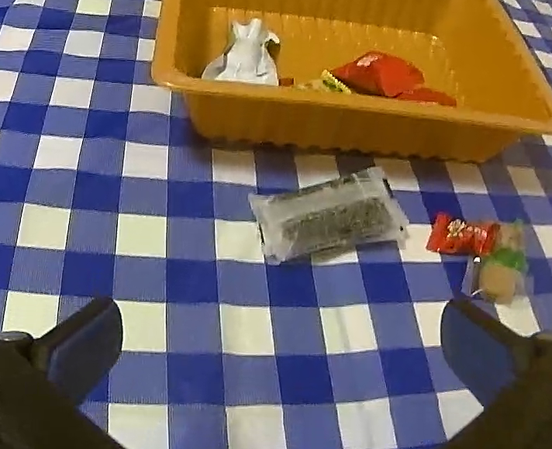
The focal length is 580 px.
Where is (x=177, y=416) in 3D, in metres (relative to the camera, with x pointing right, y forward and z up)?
(-0.045, 0.258, -0.090)

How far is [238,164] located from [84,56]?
0.145m

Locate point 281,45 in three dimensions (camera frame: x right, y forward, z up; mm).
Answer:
(4, 447, 143)

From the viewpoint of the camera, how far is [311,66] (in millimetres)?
438

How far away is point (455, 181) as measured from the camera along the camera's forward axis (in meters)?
0.391

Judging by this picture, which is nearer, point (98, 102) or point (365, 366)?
point (365, 366)

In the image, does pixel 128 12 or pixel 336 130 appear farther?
pixel 128 12

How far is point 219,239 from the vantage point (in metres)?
0.325

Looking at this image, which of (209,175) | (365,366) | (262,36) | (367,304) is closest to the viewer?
(365,366)

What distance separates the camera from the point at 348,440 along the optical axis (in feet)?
0.877

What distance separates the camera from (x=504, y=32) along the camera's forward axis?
41.5cm

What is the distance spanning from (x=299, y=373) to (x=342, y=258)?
7.8 cm

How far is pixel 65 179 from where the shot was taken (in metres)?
0.325

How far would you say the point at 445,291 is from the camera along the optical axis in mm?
332

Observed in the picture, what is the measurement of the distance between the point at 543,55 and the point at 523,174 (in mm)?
199

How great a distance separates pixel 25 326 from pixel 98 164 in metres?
0.114

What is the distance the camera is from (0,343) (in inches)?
3.62

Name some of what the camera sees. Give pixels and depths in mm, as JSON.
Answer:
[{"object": "white packet", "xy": [246, 56], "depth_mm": 379}]
